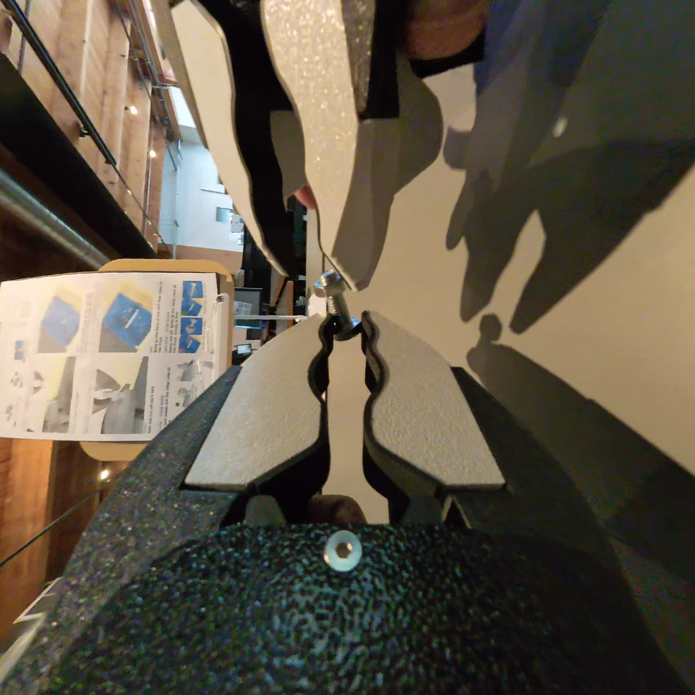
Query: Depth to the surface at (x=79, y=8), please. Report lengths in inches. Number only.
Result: 159.6
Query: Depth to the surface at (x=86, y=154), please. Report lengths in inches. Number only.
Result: 173.4
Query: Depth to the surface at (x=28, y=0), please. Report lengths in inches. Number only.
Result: 132.1
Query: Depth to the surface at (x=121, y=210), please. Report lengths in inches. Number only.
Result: 139.1
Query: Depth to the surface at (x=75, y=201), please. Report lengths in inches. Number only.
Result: 128.8
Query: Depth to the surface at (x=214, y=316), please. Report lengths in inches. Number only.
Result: 20.6
